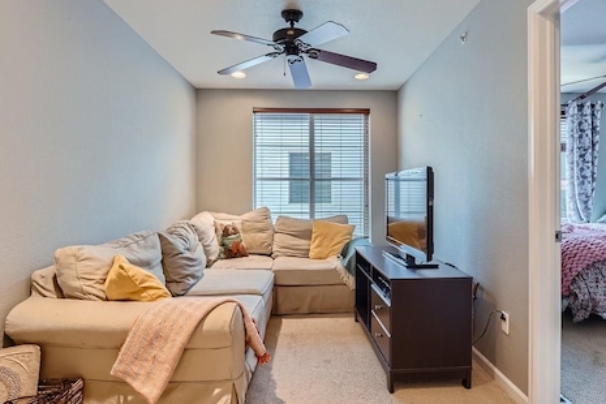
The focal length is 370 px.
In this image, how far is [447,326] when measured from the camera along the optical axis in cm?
217

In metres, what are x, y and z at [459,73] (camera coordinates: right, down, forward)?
(1.22, -1.00, 2.80)

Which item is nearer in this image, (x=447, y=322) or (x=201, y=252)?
(x=447, y=322)

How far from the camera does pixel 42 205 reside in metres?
2.00

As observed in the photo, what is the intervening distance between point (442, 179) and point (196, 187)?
3023 millimetres

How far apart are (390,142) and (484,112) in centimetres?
242

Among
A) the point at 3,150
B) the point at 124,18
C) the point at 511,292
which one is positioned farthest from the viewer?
the point at 124,18

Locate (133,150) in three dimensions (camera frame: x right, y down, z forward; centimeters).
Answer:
(-137, -42, 303)

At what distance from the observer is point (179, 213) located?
4.16m

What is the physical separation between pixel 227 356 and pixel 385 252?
1724 mm

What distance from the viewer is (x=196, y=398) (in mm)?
1805

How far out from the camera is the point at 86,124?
2.39 metres

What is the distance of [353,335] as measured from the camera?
9.98ft

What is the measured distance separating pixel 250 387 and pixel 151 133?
7.62ft

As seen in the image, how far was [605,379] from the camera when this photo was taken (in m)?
2.24

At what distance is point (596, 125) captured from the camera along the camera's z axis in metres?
5.09

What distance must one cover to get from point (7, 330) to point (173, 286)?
41.2 inches

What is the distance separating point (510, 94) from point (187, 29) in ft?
7.89

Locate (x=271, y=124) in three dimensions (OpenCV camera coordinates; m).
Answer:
(-0.41, -1.03, 4.86)

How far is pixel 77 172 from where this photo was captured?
2.30 meters

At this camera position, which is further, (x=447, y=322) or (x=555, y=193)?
(x=447, y=322)

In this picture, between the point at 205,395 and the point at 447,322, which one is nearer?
the point at 205,395

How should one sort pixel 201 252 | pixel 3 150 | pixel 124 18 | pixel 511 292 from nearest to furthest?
1. pixel 3 150
2. pixel 511 292
3. pixel 124 18
4. pixel 201 252
